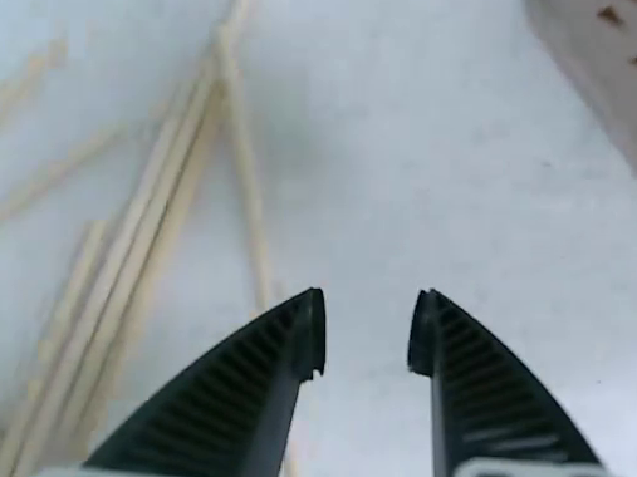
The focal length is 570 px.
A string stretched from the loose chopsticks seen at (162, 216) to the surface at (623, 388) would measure 0.165 m.
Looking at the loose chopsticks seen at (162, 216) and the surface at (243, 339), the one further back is the loose chopsticks seen at (162, 216).
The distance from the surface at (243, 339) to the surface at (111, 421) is 0.105 m.
